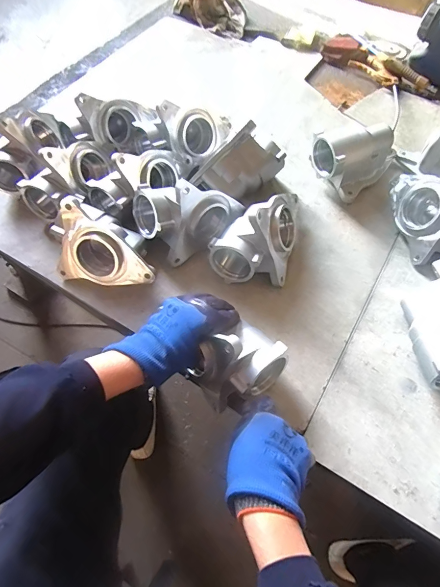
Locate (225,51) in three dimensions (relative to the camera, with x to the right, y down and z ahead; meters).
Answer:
(0.014, -0.601, 0.900)

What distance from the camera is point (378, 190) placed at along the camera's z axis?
67.5 cm

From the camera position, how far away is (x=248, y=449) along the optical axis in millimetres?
377

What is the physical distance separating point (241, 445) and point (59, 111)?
77.7 cm

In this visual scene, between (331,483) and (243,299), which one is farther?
(331,483)

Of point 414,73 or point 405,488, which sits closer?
point 405,488

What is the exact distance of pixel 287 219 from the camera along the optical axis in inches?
22.64

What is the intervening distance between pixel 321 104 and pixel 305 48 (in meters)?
0.204

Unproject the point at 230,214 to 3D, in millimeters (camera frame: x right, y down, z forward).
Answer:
(18, -132, 606)

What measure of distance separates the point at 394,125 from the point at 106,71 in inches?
25.63

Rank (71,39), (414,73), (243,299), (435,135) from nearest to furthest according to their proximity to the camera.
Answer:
(243,299)
(435,135)
(414,73)
(71,39)

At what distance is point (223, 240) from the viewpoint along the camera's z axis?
21.16 inches

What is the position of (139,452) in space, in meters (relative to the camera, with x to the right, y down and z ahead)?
(-0.179, 0.354, 0.811)

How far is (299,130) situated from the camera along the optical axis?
76.4cm

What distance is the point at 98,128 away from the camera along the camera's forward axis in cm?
64.9

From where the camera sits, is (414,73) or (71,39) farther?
(71,39)

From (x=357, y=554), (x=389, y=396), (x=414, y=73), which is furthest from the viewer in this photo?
(x=414, y=73)

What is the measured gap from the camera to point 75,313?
101.8cm

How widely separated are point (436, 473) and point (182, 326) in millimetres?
364

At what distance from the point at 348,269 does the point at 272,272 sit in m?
0.134

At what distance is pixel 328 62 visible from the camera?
2.888 ft

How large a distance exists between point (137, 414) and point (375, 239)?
49.7 cm

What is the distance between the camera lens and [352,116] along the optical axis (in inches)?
30.72
